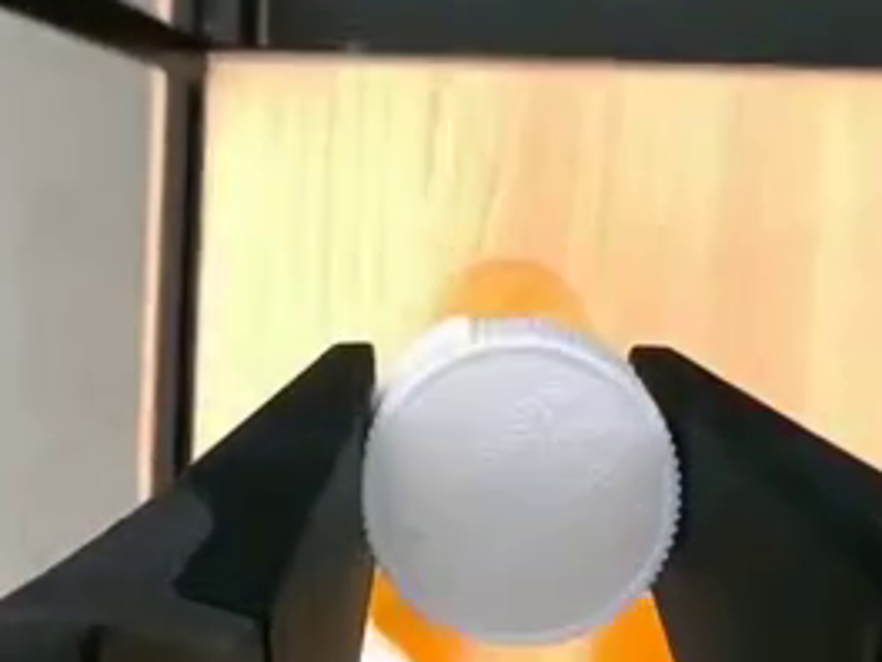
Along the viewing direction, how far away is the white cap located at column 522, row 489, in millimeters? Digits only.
84
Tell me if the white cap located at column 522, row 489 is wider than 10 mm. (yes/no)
yes
